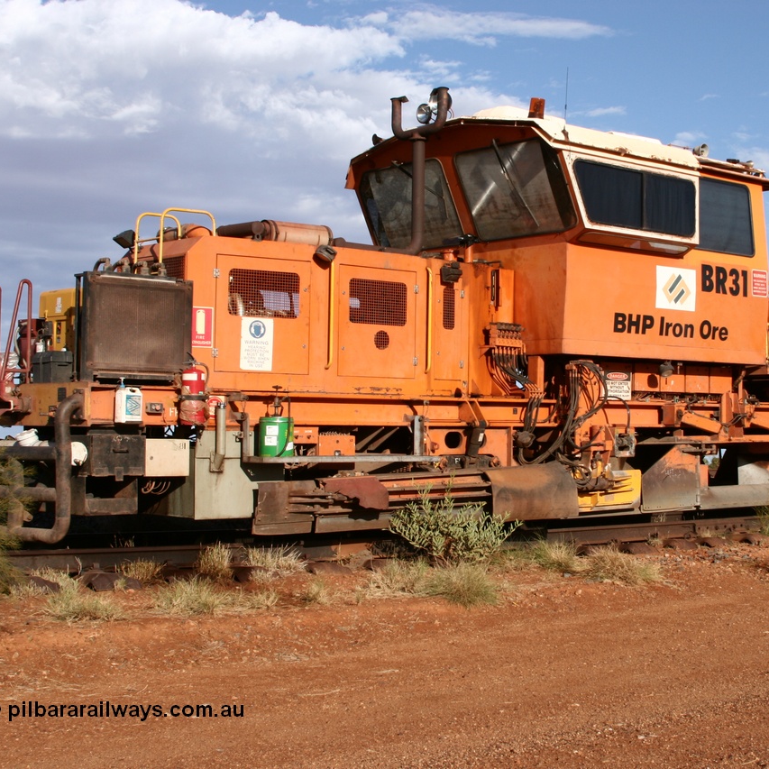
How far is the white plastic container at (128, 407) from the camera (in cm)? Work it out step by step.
Edges: (128, 386), (128, 423)
Physical size ≈ 29.3 cm
Size in pixels = 423 − 386 = 37 px
Focal length ≈ 990 px
Distance = focal length × physical size / size in pixels = 990 × 29.3 / 37 = 784.0 cm
